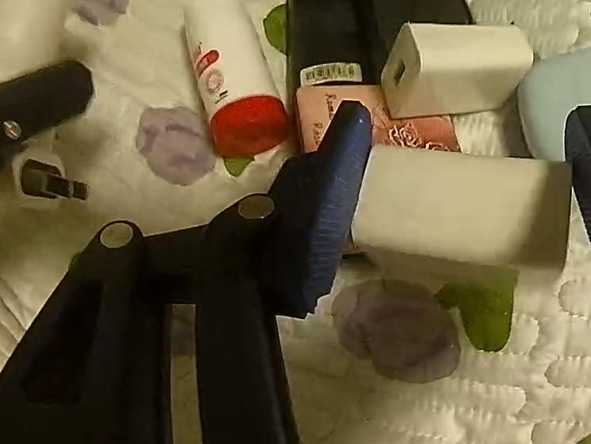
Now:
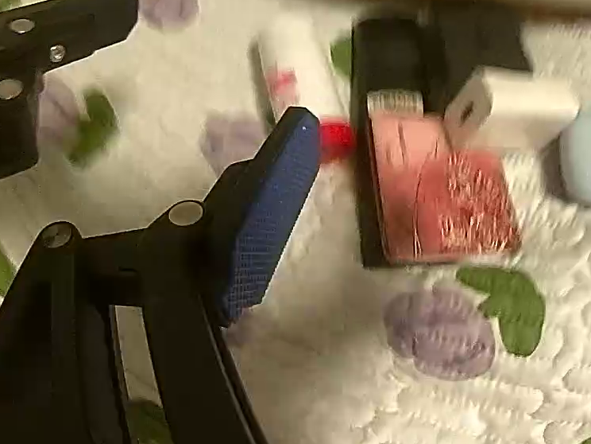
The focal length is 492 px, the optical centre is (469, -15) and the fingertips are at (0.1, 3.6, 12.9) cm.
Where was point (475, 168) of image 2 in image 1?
[422, 138]
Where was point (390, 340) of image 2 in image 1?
[342, 340]
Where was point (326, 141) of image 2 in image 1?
[260, 123]
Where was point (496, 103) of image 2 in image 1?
[425, 61]
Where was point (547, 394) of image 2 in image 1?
[529, 391]
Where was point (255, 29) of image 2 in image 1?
[183, 10]
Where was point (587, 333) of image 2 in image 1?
[567, 319]
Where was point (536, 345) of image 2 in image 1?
[507, 338]
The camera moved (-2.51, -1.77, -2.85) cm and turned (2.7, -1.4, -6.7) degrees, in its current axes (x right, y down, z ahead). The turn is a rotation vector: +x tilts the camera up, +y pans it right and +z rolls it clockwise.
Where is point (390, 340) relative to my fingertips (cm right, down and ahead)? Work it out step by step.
In image 1: (342, 340)
Lens distortion: too large to triangulate
Depth ≈ 16.3 cm
Right of the camera ≈ -3.3 cm
Down from the camera ≈ 14.7 cm
From the fingertips = (right, down, depth) - fingertips = (-3.3, 14.7, 16.3) - (0.1, 3.6, 12.9) = (-3.4, 11.1, 3.4) cm
Would closing now pinch that exact spot? no
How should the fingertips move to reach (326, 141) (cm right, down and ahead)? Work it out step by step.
In image 1: (260, 123)
Lens distortion: too large to triangulate
Depth ≈ 21.0 cm
Right of the camera ≈ -6.5 cm
Down from the camera ≈ 7.1 cm
From the fingertips = (right, down, depth) - fingertips = (-6.5, 7.1, 21.0) - (0.1, 3.6, 12.9) = (-6.6, 3.5, 8.1) cm
Would closing now pinch that exact spot? no
